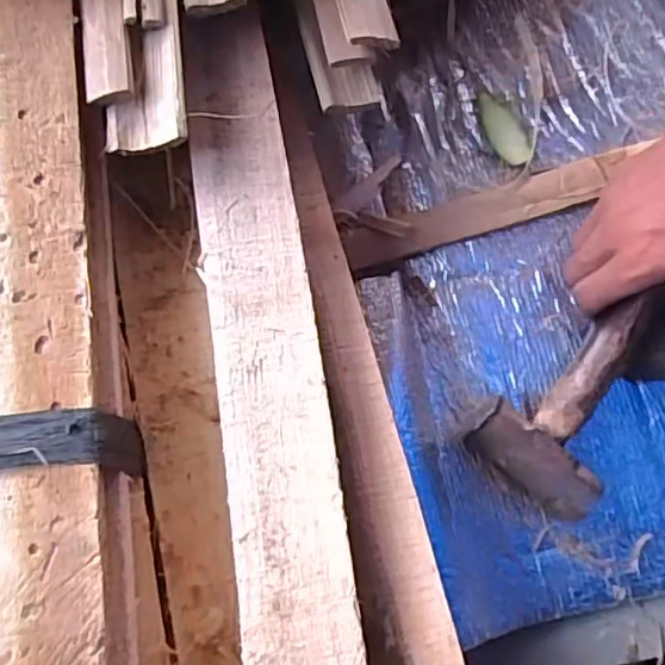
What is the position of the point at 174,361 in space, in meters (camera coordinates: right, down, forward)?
(-0.080, 0.014, 0.342)

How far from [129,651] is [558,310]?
1.055ft

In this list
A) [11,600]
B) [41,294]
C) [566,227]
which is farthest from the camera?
[566,227]

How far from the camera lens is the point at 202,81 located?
351mm

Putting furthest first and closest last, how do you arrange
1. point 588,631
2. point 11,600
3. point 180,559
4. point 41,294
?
point 588,631, point 180,559, point 41,294, point 11,600

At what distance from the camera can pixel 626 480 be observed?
43.8 centimetres

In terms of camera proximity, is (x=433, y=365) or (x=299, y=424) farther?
(x=433, y=365)

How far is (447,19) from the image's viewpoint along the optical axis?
493 millimetres

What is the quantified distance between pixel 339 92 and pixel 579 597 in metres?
0.324

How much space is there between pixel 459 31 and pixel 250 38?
198 mm

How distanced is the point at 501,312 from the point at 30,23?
32.2 cm

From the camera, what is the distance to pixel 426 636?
1.039 feet

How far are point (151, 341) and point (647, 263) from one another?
0.867 ft

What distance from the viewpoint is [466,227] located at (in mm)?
453

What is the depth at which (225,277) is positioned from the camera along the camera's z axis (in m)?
0.327

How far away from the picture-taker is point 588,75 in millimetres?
491

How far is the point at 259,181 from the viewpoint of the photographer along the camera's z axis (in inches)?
13.56

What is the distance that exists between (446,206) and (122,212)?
0.211 metres

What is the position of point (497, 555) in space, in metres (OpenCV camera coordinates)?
(0.096, 0.130, 0.417)

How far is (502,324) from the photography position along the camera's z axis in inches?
17.76

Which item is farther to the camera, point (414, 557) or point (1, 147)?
point (414, 557)

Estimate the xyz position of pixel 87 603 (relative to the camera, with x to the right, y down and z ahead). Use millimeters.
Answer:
(-91, 100, 257)

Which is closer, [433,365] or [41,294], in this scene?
[41,294]
